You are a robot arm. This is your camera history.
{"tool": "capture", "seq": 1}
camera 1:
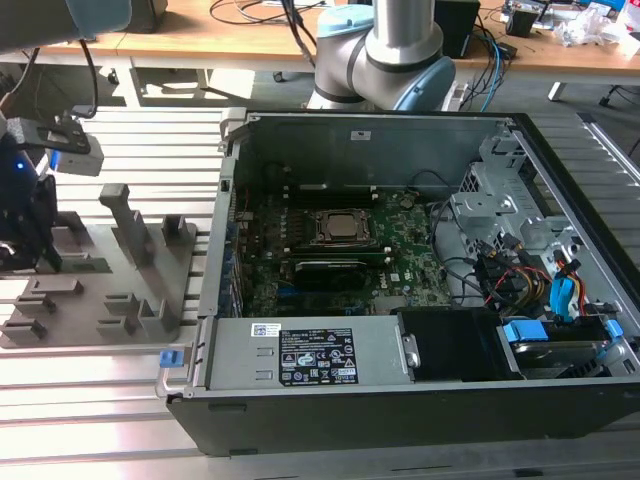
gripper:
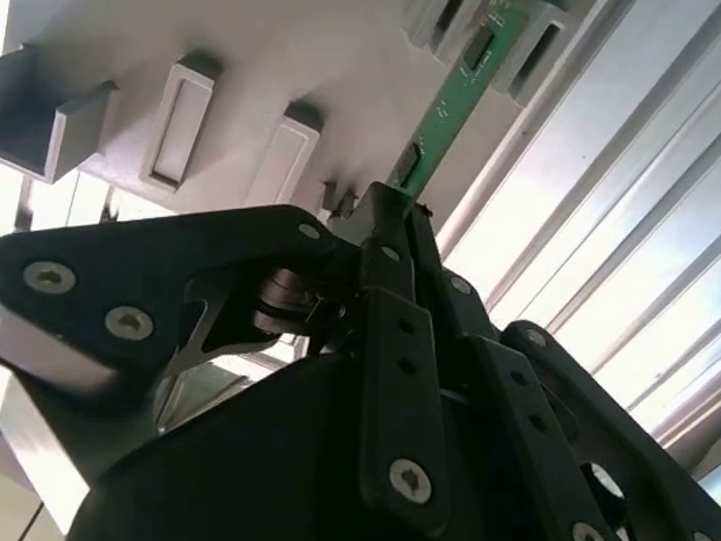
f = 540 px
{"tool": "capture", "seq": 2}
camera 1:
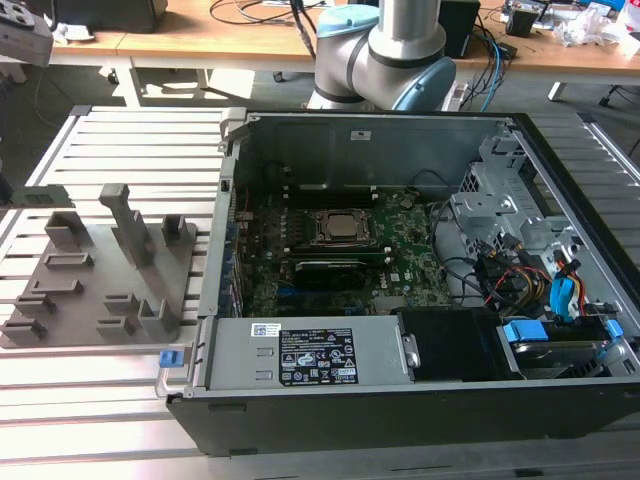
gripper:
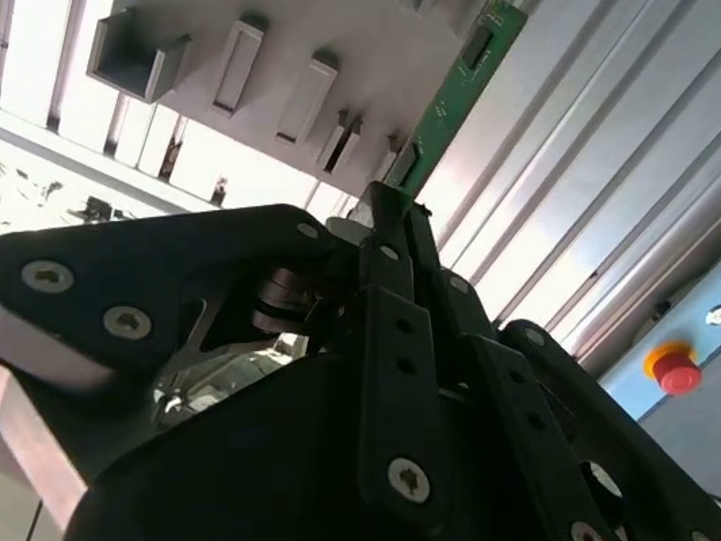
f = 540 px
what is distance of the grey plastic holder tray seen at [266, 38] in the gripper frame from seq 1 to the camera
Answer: 8.4 inches
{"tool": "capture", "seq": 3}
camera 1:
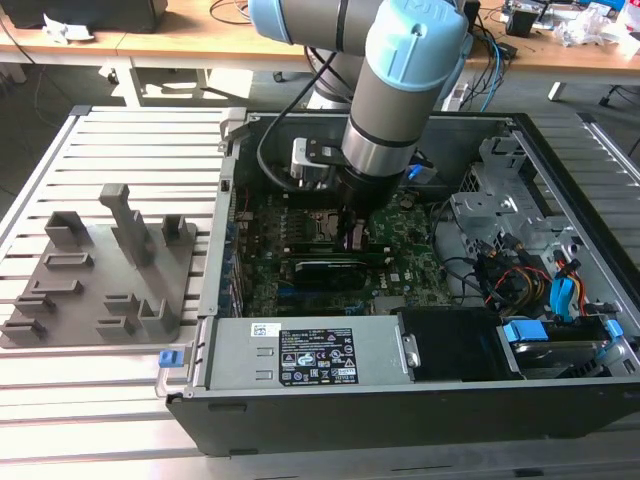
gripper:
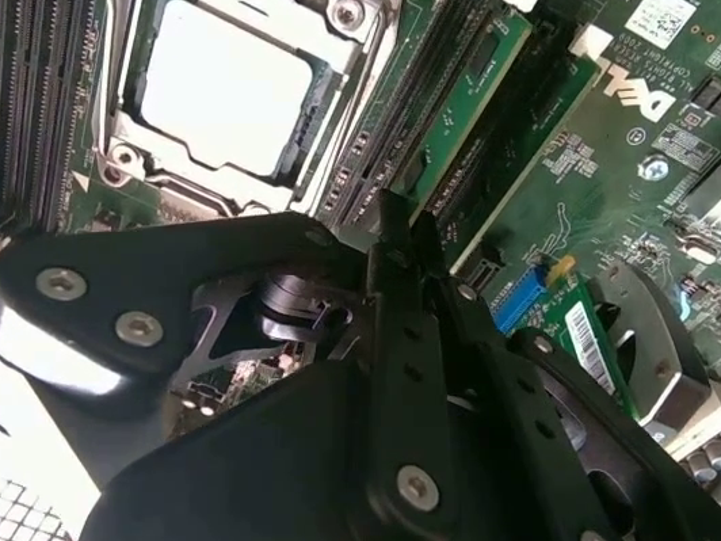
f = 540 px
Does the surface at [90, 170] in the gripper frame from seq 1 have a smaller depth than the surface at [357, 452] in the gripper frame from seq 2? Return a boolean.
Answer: false
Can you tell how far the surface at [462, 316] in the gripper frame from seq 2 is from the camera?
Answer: 4.7 inches
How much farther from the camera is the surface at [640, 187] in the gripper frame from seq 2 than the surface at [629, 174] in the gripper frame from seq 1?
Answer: 4.7 inches
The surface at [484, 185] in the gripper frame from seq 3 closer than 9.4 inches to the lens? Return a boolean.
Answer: true
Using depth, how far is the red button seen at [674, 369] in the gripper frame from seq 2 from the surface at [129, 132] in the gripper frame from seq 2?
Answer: 16.3 inches
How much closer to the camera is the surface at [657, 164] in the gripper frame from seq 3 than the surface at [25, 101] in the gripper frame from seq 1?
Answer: 2.7 inches
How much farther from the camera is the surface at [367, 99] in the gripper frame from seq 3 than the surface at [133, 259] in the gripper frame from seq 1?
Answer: 2.6 inches
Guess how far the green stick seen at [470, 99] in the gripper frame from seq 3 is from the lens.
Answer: 5.4 inches
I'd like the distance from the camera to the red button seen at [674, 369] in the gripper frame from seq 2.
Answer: 15.0 inches
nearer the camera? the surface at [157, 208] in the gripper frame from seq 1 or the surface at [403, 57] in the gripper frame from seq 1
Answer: the surface at [403, 57] in the gripper frame from seq 1
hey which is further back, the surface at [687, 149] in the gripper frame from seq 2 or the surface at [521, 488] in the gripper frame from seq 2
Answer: the surface at [687, 149] in the gripper frame from seq 2
